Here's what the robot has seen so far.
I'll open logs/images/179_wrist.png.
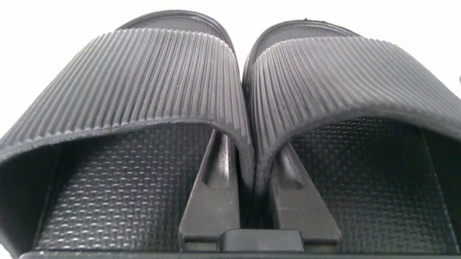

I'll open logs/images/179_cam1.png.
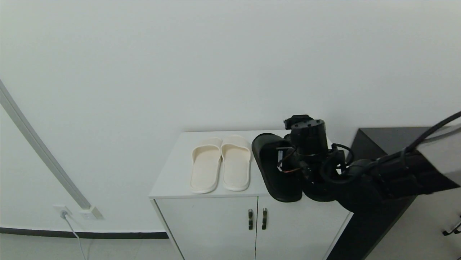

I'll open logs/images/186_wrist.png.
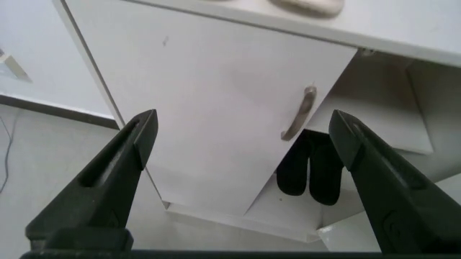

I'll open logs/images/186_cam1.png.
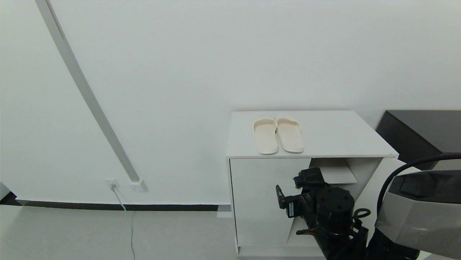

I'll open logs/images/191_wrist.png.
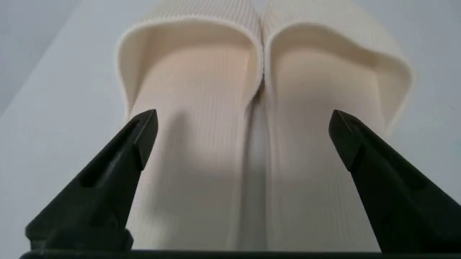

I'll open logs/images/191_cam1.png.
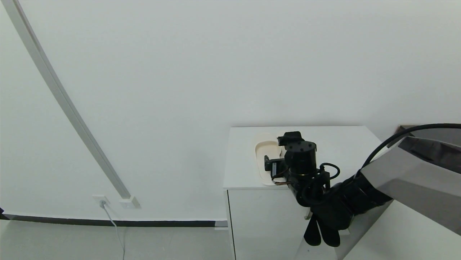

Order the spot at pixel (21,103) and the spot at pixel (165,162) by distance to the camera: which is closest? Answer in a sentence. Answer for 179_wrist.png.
The nearer to the camera, of the spot at pixel (21,103) and the spot at pixel (165,162), is the spot at pixel (165,162).
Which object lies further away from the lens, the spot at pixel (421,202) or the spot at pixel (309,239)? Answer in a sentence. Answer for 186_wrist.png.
Comparing the spot at pixel (421,202) with the spot at pixel (309,239), the object at greater depth is the spot at pixel (309,239).
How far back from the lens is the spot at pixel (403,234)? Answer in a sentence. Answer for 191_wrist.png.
Measured from the camera, the spot at pixel (403,234) is 7.6 cm away.
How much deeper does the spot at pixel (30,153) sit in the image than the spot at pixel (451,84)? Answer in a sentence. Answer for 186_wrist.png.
Relative to the spot at pixel (451,84), the spot at pixel (30,153) is further back by 44.6 cm.
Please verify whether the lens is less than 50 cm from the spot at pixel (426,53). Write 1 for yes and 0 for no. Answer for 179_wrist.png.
1
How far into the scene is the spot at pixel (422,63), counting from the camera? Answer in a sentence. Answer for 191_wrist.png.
The spot at pixel (422,63) has a depth from the camera of 20.8 cm.
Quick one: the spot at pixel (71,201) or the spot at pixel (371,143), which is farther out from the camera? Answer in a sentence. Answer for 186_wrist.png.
From the camera's viewpoint, the farther of the spot at pixel (371,143) and the spot at pixel (71,201) is the spot at pixel (371,143).
